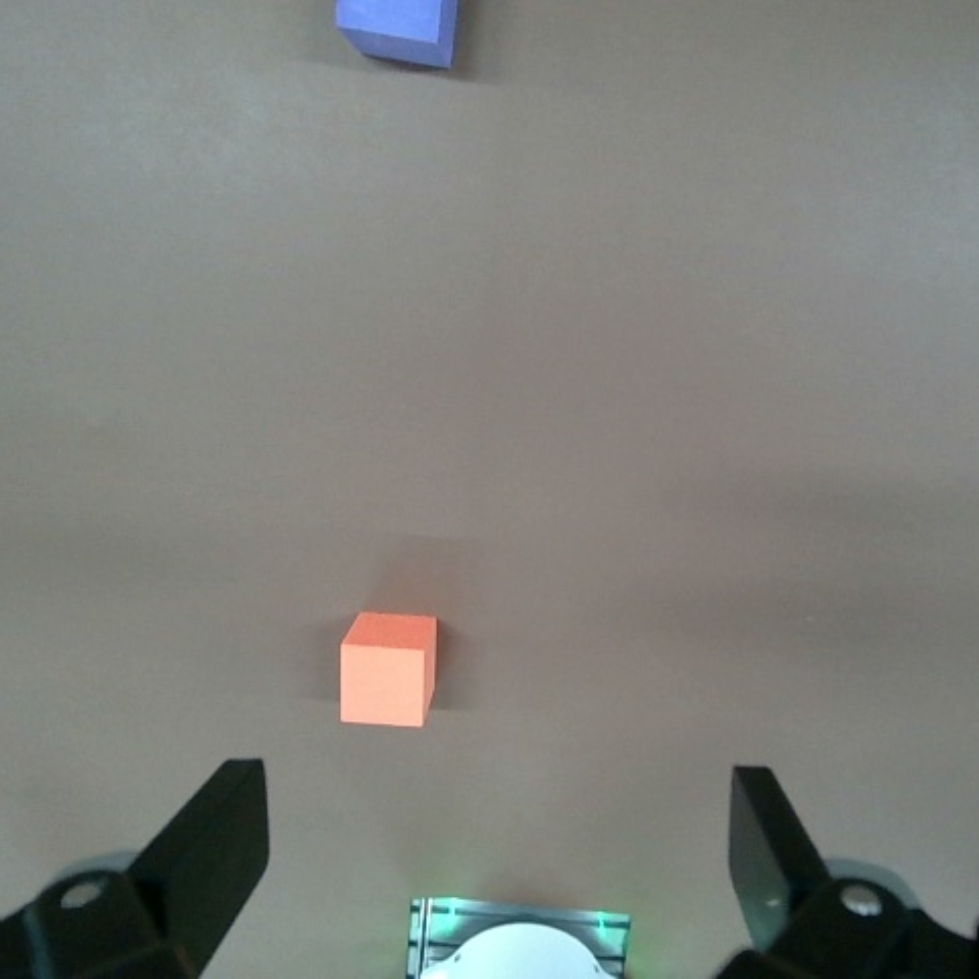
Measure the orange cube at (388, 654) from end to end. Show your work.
Physical size ≈ 8.3 cm
Opposite edges: (388, 612), (388, 725)
Apparent size = 725 - 612 = 113 px
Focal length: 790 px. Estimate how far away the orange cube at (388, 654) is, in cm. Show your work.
Depth = focal length * physical size / apparent size = 790 * 8.3 / 113 = 58.0 cm
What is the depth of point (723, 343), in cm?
56.0
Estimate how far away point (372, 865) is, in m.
0.683
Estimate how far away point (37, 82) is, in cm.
50.9
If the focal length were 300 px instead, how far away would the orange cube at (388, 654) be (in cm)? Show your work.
Depth = focal length * physical size / apparent size = 300 * 8.3 / 113 = 22.0 cm
